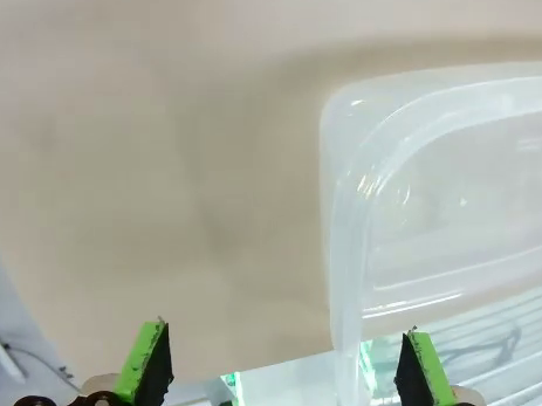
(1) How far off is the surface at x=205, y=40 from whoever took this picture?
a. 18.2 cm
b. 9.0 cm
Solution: a. 18.2 cm
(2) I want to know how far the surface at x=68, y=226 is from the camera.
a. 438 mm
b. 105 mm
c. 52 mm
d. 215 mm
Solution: d. 215 mm
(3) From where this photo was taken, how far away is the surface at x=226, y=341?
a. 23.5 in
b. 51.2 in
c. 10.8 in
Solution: c. 10.8 in
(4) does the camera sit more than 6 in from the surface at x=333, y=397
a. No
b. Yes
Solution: b. Yes
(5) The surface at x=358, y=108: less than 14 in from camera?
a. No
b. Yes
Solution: b. Yes
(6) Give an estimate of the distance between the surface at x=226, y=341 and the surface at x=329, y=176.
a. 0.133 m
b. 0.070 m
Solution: a. 0.133 m
